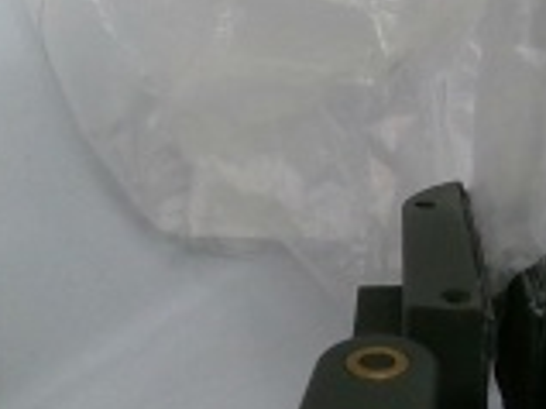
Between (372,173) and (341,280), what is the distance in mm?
22

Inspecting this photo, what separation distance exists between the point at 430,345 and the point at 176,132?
57mm

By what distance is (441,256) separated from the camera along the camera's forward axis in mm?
85

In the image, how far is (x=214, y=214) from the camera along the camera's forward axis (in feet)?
0.356

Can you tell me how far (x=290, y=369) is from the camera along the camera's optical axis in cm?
10.2

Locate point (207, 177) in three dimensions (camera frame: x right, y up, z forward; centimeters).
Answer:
(-0.9, 0.4, 11.3)

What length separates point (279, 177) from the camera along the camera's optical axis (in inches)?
4.57

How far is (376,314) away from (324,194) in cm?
3.5

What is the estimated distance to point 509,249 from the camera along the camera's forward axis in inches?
3.55

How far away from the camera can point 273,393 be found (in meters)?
0.104

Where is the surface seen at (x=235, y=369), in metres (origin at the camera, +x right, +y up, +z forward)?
(-0.005, -0.024, 0.108)

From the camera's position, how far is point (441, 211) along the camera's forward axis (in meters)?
0.096

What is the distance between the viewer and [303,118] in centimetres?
12.6

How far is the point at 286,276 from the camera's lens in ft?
0.342

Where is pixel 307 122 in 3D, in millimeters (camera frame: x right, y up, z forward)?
(6, 14, 125)
